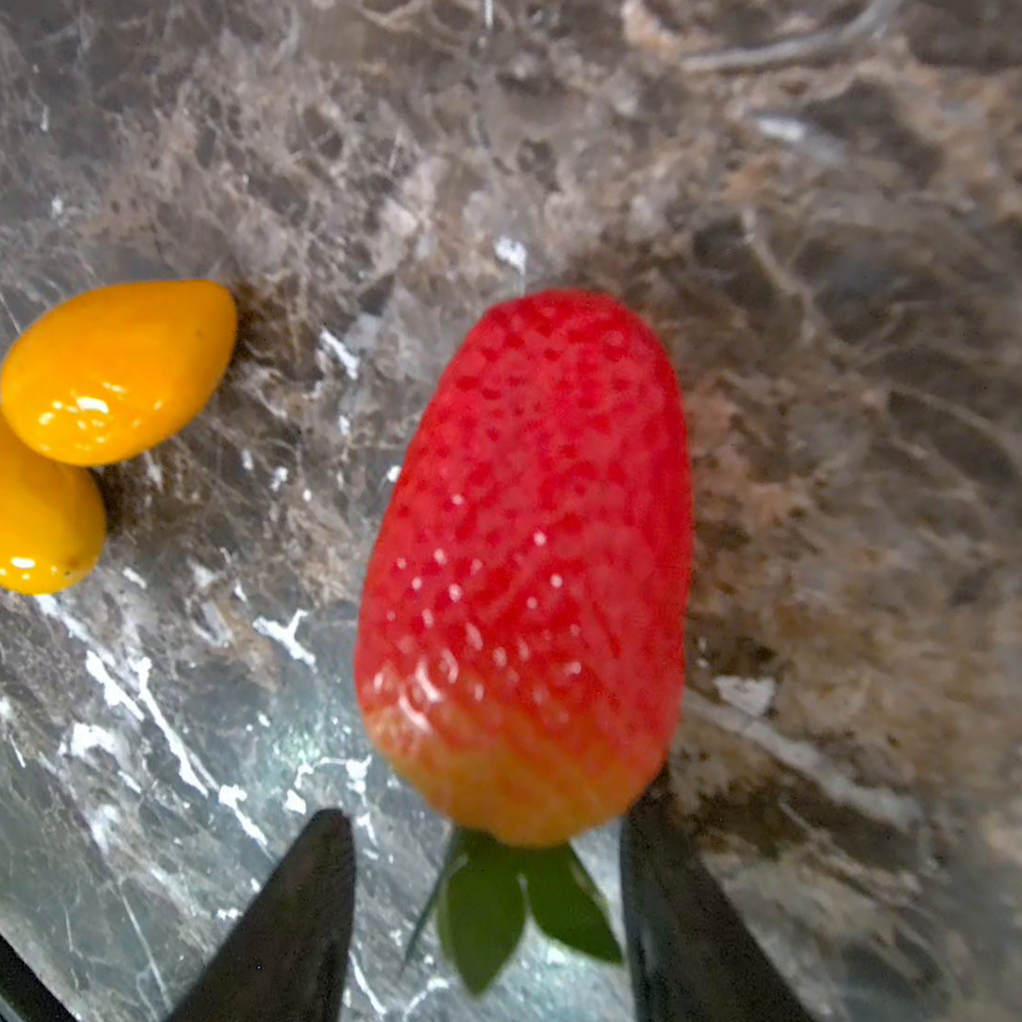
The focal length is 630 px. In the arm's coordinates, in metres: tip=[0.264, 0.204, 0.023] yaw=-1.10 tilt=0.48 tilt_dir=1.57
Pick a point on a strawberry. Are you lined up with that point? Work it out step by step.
Strawberry: at (517, 749)
Spot straight below the gripper: (513, 782)
Gap right in the image ≈ 0.013 m
Gap up in the image ≈ 0.033 m
Image right, in the arm's axes = (cos(yaw), sin(yaw)) = (cos(-1.10), sin(-1.10)) = (0.454, -0.891)
Image up, in the arm's axes = (-sin(yaw), cos(yaw)) = (0.891, 0.454)
Move = gap right * image right + gap up * image up = 0.013 * (0.454, -0.891) + 0.033 * (0.891, 0.454) = (0.035, 0.003) m
Target = tip + move = (0.264, 0.204) + (0.035, 0.003) = (0.299, 0.207) m
Distance to move = sqrt(0.035^2 + 0.003^2) = 0.035 m
Lined up (within 0.02 m)? 0.035 >= 0.02, so no
